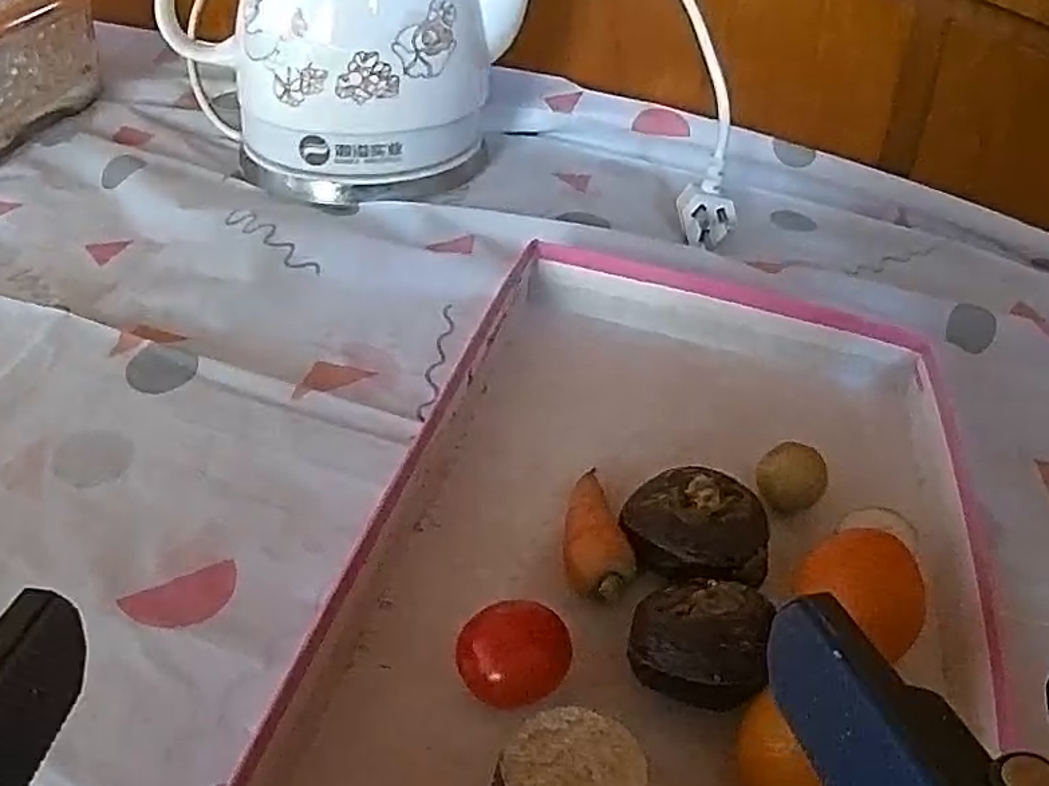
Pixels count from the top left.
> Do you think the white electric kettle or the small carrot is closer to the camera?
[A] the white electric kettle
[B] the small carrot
B
